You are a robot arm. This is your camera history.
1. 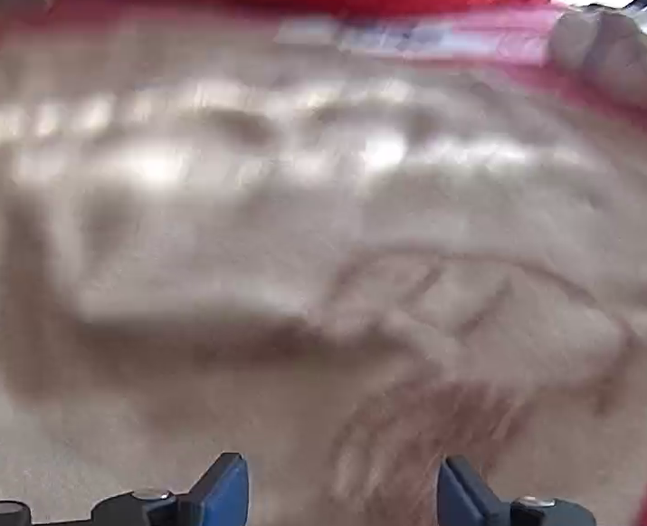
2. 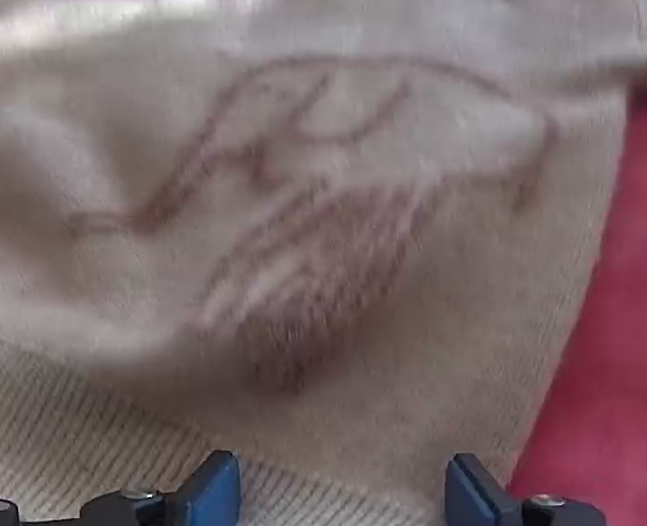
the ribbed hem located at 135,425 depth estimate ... 16.5 cm.
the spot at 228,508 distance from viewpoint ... 12.8 cm.
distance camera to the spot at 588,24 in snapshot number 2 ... 30.7 cm.
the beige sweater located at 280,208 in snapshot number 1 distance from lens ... 32.6 cm.
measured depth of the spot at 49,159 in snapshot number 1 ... 34.5 cm.
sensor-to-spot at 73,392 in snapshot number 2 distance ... 17.1 cm.
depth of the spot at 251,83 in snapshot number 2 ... 26.9 cm.
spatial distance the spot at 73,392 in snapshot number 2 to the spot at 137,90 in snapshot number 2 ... 14.4 cm.
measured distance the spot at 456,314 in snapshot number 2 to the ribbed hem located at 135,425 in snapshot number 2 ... 9.2 cm.
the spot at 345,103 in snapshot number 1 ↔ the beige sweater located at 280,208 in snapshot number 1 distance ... 13.7 cm.
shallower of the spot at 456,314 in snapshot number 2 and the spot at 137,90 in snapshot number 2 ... The spot at 456,314 in snapshot number 2.
